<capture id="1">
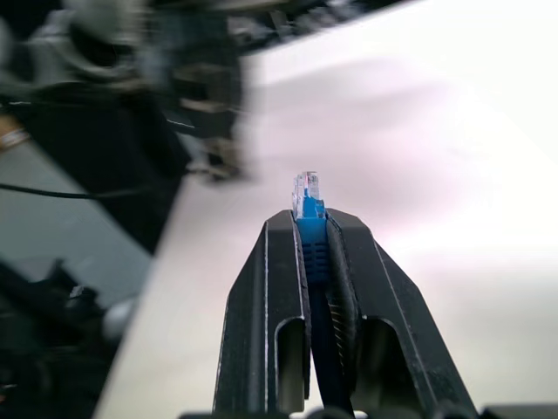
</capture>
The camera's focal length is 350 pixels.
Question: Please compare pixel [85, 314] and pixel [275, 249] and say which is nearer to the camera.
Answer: pixel [275, 249]

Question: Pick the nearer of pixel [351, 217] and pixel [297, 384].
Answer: pixel [297, 384]

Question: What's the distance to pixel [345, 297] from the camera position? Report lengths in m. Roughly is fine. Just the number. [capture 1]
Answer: 0.07

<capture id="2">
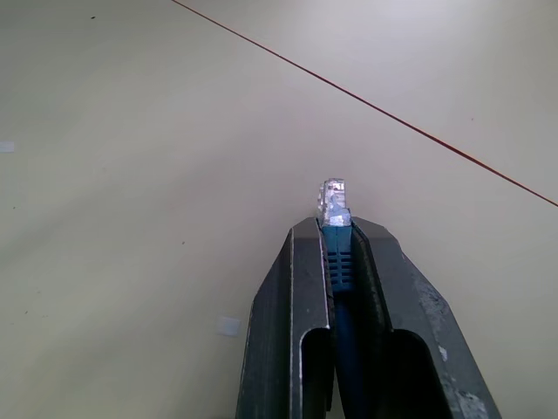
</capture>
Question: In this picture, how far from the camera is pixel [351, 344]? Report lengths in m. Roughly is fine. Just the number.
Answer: 0.07

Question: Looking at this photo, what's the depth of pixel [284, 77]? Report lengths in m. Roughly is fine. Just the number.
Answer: 0.15

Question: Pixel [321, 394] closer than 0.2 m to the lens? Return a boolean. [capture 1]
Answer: true

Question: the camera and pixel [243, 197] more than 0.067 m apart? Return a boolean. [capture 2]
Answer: true

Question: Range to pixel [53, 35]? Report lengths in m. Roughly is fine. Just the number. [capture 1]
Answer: 0.28

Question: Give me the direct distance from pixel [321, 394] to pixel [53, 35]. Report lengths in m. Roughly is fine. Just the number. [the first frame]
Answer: 0.34

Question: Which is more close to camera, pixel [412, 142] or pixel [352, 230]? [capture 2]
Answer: pixel [352, 230]

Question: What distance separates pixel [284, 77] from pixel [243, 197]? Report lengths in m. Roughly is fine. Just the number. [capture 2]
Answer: 0.07

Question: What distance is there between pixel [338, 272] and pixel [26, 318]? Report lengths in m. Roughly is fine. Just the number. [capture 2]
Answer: 0.09

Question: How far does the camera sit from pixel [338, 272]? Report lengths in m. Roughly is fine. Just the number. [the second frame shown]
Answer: 0.08

